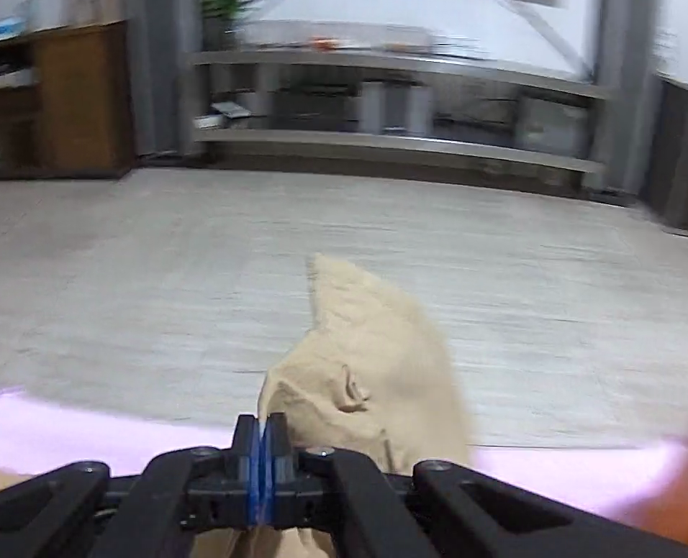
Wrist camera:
**Question:** Which is at a greater distance from the camera, the spot at column 365, row 31 or the spot at column 472, row 380? Return JSON.
**Answer:** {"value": "spot at column 365, row 31"}

**Question:** Does the gap between the lens and the spot at column 62, row 354 exceed 2.5 metres? Return JSON.
**Answer:** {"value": false}

**Question:** Depth to the spot at column 435, row 211, please. (in m) Return JSON.
**Answer:** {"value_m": 1.84}

**Question:** Give me the depth of the spot at column 172, row 3. (in m) Return JSON.
**Answer:** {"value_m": 1.78}

